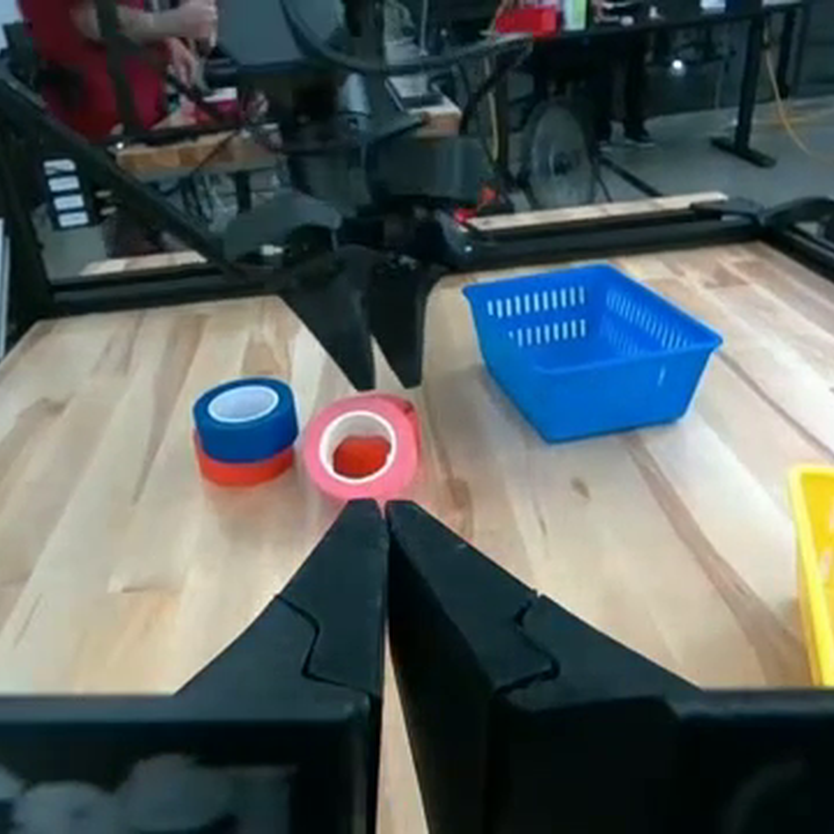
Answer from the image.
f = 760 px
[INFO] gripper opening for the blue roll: 57 mm.
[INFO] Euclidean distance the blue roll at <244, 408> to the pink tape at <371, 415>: 80 mm.
